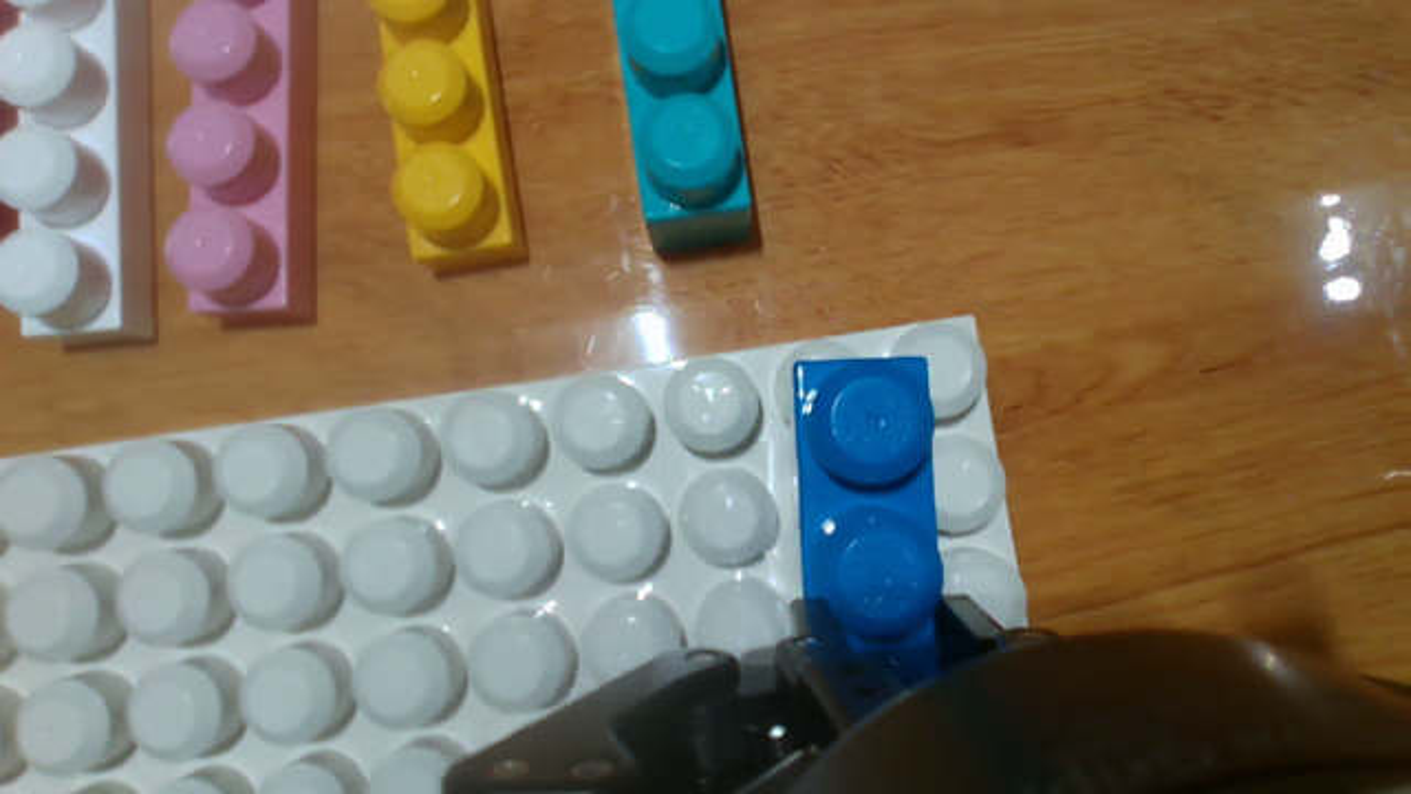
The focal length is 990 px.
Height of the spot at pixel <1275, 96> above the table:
0 in
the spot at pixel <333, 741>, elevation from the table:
1 in
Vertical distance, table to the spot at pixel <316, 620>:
1 in
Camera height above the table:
12 in
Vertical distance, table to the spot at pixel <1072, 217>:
0 in
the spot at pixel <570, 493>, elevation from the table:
1 in
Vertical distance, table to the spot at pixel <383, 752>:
1 in
